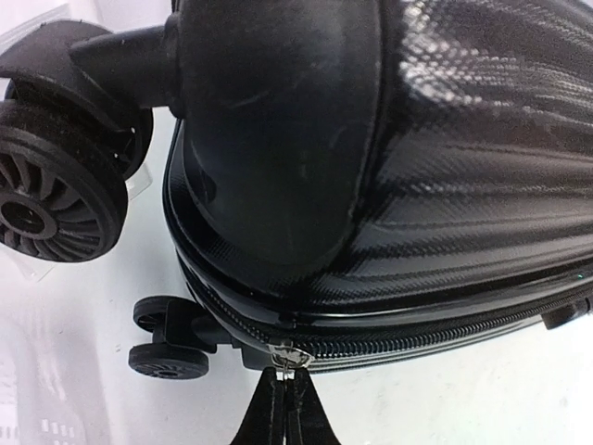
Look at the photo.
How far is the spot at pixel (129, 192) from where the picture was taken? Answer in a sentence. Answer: In camera coordinates, the spot at pixel (129, 192) has a depth of 11.4 inches.
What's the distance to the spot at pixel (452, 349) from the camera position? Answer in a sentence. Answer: Relative to the camera, the spot at pixel (452, 349) sits at a depth of 8.1 inches.
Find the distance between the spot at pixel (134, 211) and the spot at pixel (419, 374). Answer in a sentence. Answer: The 3D distance between the spot at pixel (134, 211) and the spot at pixel (419, 374) comes to 11.2 inches.
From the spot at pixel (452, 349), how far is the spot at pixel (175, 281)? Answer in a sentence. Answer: As the crow flies, the spot at pixel (452, 349) to the spot at pixel (175, 281) is 8.8 inches.
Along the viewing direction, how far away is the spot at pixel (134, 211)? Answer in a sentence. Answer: Judging by eye, the spot at pixel (134, 211) is 11.2 inches from the camera.
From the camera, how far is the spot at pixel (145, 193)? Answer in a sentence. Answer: Along the camera's viewing axis, the spot at pixel (145, 193) is 11.8 inches out.
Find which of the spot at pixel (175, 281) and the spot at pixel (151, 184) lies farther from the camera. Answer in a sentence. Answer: Depth comparison of the spot at pixel (175, 281) and the spot at pixel (151, 184): the farther is the spot at pixel (151, 184).
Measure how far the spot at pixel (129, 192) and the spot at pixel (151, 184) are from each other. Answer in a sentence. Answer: The straight-line distance between the spot at pixel (129, 192) and the spot at pixel (151, 184) is 1.1 inches.
